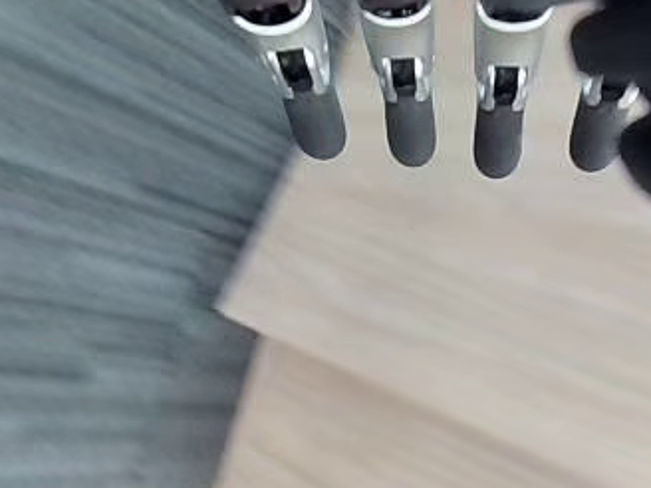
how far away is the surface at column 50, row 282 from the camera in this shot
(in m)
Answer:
0.64 m
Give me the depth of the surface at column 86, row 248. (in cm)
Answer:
65 cm
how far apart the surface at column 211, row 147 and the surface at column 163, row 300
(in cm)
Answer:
17 cm
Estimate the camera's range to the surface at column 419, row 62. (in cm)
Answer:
17 cm
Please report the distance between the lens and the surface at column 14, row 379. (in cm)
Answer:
64 cm
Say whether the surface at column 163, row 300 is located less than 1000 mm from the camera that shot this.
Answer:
yes
